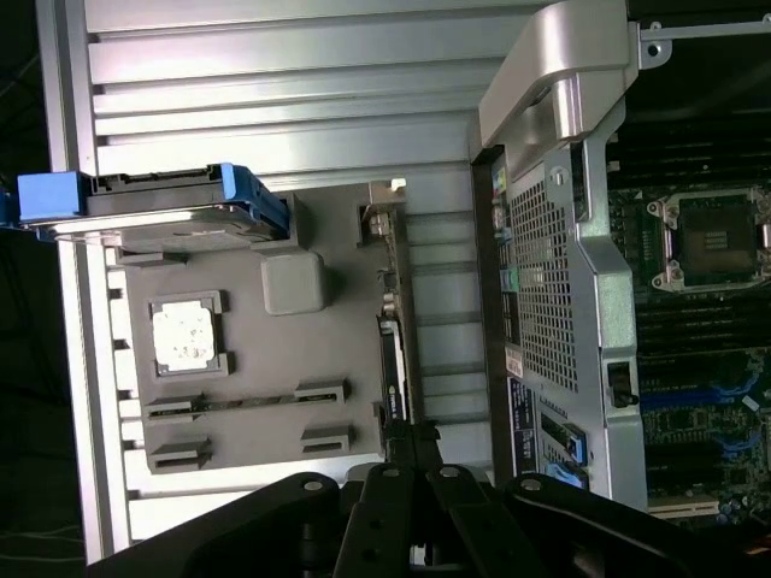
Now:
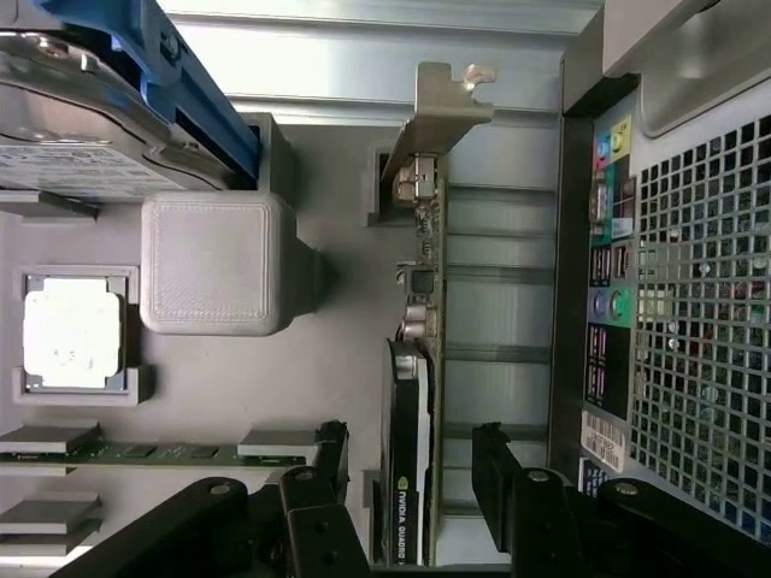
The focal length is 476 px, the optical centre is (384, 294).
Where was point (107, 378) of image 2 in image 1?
[208, 361]
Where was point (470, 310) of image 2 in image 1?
[429, 292]
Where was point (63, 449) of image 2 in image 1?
[188, 406]
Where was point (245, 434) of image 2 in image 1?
[296, 386]
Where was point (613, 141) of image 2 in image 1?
[499, 180]
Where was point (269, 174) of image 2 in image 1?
[295, 226]
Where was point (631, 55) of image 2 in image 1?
[495, 136]
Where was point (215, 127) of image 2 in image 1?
[270, 212]
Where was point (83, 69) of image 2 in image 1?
[230, 211]
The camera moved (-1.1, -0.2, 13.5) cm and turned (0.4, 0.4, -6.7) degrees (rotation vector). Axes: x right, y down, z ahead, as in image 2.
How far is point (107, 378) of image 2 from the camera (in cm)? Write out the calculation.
In image 1: (208, 361)
Lens distortion: small
Without the rotation = (208, 361) rotated by (-0.4, -0.4, 6.7) degrees = (197, 343)
Parallax in x = 197 - 107 = 90 px
Pixels from centre = 197 - 384 = -187 px
Depth = (focal length * move right - pixels from centre * move ahead) / parallax = (476 * (-1.1) - (-187) * 13.5) / 90 = (-523.6 - (-2524.5)) / 90 = 2000.9 / 90 = 22.2 cm
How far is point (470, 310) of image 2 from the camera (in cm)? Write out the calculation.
In image 1: (429, 292)
Lens distortion: small
Without the rotation = (429, 292) rotated by (-0.4, -0.4, 6.7) degrees = (425, 300)
Parallax in x = 425 - 470 = -45 px
Pixels from centre = 425 - 384 = 41 px
Depth = (focal length * move right - pixels from centre * move ahead) / parallax = (476 * (-1.1) - 41 * 13.5) / (-45) = (-523.6 - 553.5) / (-45) = -1077.1 / (-45) = 23.9 cm
